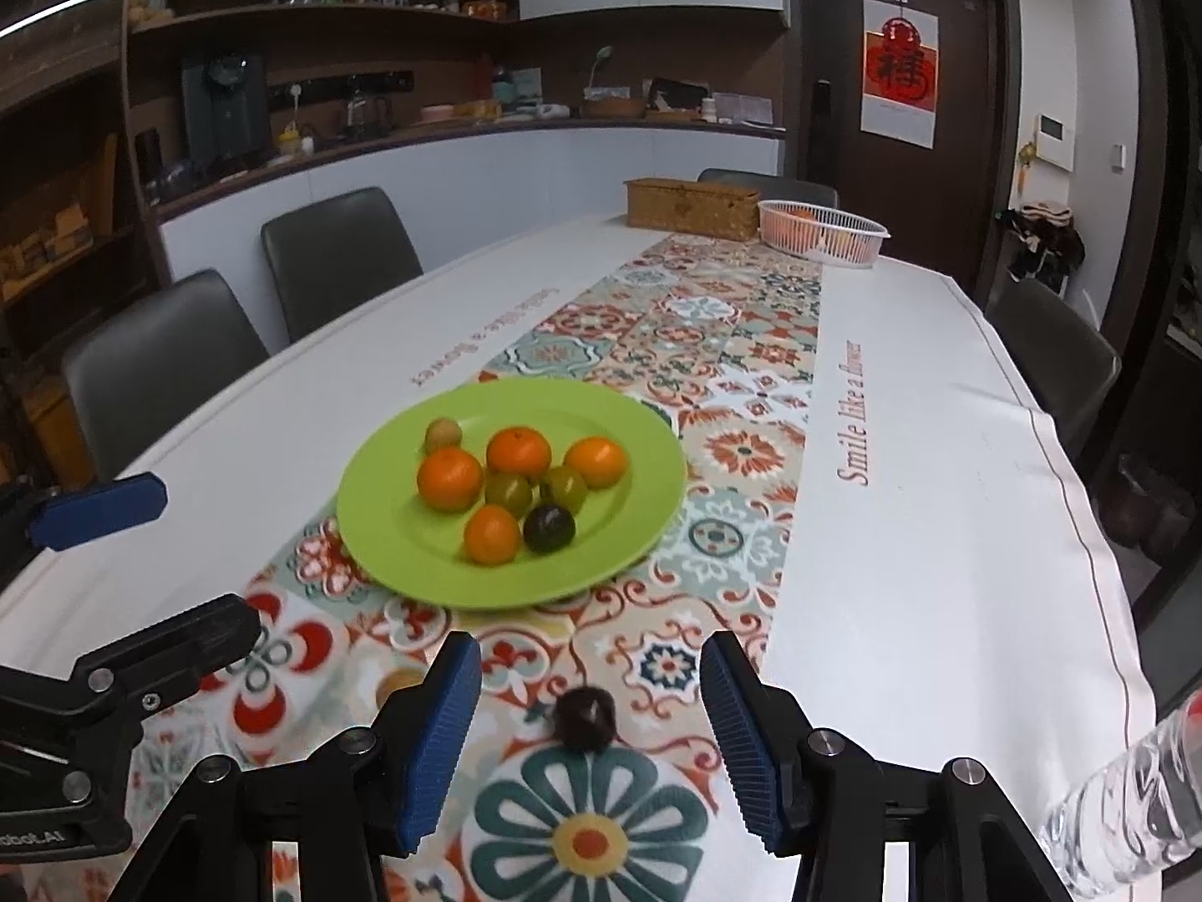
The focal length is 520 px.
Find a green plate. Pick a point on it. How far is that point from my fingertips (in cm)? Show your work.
Where the fingertips would meet: at (595, 645), depth ≈ 12.9 cm
Green plate: at (399, 540), depth ≈ 28.3 cm
Forward = object depth - fingertip depth = 28.3 - 12.9 = 15.4 cm
Right of the fingertips ≈ -11.2 cm
Down from the fingertips ≈ -1.5 cm
Distance = √(forward² + right² + down²) = √(15.4² + (-11.2)² + (-1.5)²) = 19.1 cm
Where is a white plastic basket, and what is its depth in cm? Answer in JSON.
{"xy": [808, 231], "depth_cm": 77.5}
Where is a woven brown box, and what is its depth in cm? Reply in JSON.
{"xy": [724, 211], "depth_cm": 84.4}
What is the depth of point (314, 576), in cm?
27.7
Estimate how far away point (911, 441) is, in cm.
36.8
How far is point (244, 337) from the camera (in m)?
0.749
